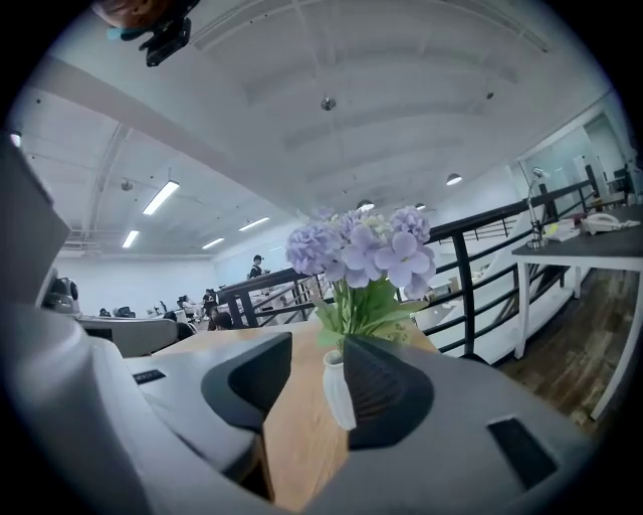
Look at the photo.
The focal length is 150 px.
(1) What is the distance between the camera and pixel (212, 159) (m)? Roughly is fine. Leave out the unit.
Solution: 1.1
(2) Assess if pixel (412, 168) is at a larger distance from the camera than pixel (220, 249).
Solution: no
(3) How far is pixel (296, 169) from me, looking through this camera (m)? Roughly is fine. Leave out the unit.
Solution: 3.6
